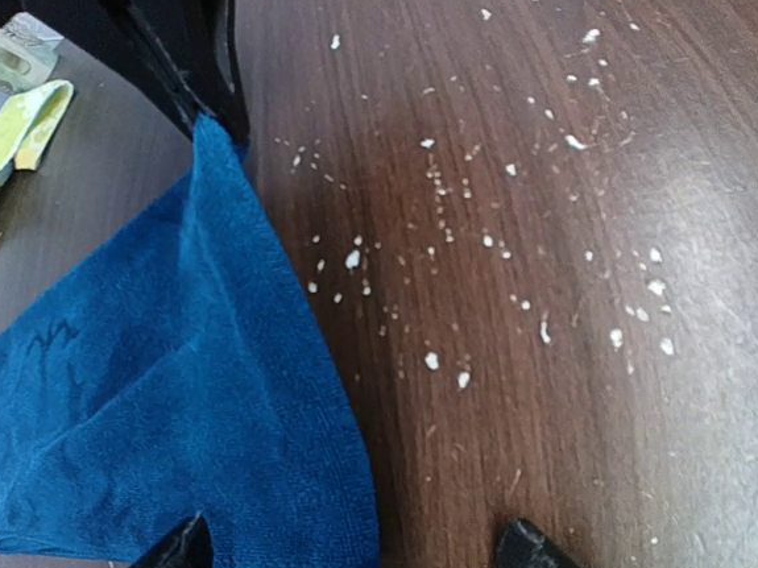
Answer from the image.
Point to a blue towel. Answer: [157, 384]
